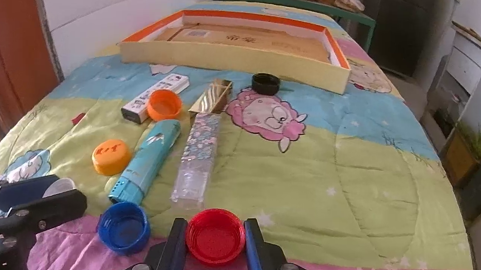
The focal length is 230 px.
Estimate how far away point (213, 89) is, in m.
0.20
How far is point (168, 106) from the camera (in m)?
0.20
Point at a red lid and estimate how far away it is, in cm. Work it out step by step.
Position in the image: (214, 233)
Edge pixels: (215, 208), (215, 266)
Apparent size = 266 - 208 = 58 px
Actual size ≈ 3.0 cm
Distance = focal length * actual size / apparent size = 230 * 3.0 / 58 = 11.9 cm
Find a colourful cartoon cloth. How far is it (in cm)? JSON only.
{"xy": [342, 181], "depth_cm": 15.5}
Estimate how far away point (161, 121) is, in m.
0.19
